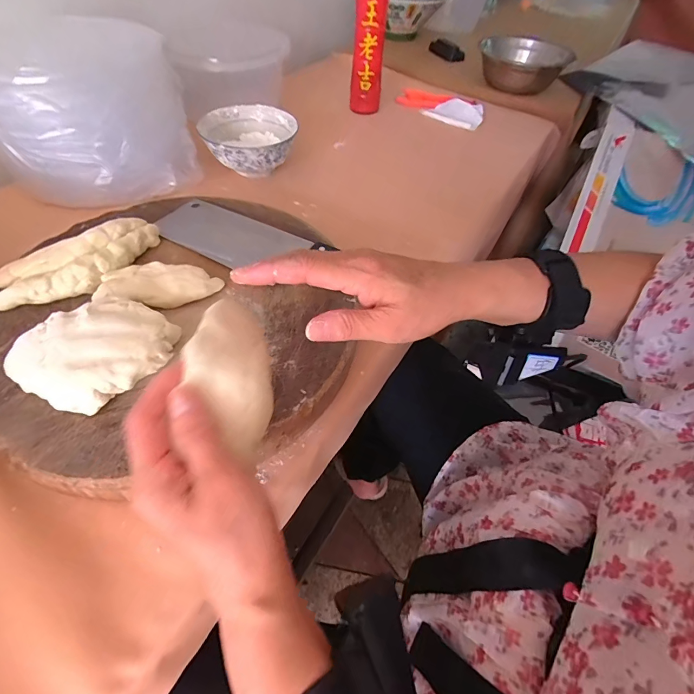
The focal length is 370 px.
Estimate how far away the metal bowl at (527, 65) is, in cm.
83.7
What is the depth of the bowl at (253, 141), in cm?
58.6
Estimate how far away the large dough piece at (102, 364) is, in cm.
30.4
